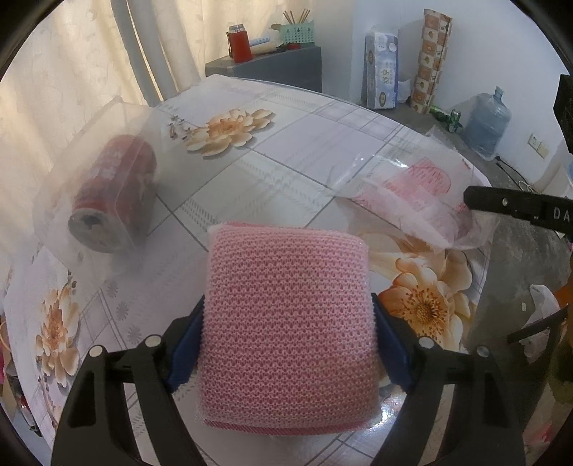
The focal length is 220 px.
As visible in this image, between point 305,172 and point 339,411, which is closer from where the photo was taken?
point 339,411

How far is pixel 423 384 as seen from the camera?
4.7 cm

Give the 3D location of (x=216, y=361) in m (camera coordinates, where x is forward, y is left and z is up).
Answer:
(0.076, 0.027, -0.048)

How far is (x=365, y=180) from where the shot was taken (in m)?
0.182

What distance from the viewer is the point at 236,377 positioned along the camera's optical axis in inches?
2.86

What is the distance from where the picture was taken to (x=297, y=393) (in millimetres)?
70

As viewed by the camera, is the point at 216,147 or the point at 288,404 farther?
the point at 216,147

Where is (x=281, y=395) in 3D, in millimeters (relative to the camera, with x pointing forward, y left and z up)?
(70, 2, -59)

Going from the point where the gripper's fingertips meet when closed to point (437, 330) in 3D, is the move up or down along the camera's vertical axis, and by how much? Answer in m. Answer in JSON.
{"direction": "down", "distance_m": 0.022}

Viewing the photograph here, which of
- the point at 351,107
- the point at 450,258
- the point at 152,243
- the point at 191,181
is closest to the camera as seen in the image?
the point at 450,258

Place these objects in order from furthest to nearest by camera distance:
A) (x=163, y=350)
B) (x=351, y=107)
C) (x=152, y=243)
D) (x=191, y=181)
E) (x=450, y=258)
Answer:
(x=351, y=107)
(x=191, y=181)
(x=152, y=243)
(x=450, y=258)
(x=163, y=350)

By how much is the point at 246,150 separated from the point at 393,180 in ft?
0.500

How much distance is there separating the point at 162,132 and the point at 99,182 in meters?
0.215

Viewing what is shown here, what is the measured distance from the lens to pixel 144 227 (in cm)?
18.3

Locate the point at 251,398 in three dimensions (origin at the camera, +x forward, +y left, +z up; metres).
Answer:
(0.069, 0.013, -0.060)

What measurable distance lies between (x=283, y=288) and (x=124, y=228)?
121 millimetres

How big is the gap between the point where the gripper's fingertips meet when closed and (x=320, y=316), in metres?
0.050

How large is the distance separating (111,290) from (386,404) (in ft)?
0.770

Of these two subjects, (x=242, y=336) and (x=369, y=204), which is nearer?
(x=242, y=336)

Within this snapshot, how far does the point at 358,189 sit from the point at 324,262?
0.110m

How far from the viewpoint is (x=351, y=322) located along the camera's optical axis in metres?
0.083

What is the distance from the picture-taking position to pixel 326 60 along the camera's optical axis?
95.5 centimetres

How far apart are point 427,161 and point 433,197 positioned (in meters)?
0.053

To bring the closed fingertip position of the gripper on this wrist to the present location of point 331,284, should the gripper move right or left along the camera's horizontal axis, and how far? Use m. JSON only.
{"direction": "right", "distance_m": 0.019}

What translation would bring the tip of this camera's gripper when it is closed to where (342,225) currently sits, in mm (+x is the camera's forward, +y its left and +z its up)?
(31, -43, 46)

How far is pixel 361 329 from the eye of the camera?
0.271 ft

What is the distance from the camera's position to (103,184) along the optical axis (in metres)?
0.115
